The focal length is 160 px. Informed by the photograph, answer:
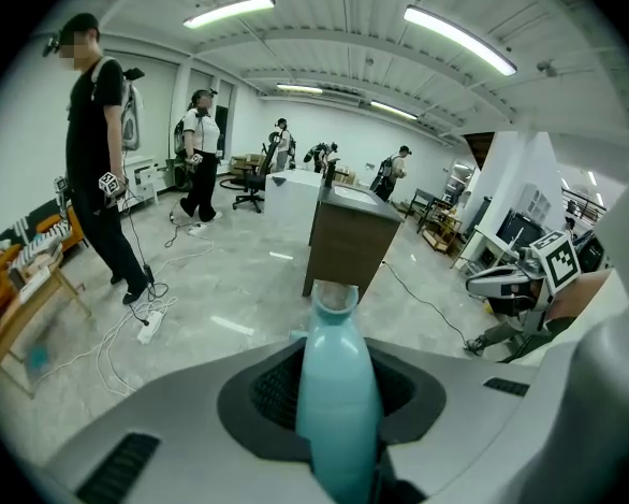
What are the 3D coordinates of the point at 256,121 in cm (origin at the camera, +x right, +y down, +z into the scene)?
(-181.4, -393.9, 410.0)

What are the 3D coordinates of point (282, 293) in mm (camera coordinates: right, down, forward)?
(-241, 314, 1191)

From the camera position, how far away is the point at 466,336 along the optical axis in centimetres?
103.1

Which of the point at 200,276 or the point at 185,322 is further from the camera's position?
the point at 200,276

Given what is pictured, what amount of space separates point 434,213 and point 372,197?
2833mm

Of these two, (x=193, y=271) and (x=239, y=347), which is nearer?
(x=239, y=347)

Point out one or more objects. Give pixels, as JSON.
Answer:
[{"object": "smooth teal handle", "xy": [337, 405]}]

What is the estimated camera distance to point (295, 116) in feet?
13.626

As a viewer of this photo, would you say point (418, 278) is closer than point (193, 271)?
No

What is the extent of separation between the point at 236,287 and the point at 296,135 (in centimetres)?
504.1

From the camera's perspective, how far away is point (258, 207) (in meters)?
2.291

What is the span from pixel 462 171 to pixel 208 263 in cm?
686.3

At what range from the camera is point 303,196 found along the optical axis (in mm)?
1999

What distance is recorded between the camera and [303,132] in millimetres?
4370

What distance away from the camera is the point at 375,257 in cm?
97.6

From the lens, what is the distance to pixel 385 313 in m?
1.183

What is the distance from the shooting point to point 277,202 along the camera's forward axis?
2.130 metres

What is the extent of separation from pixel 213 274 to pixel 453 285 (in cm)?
272.3
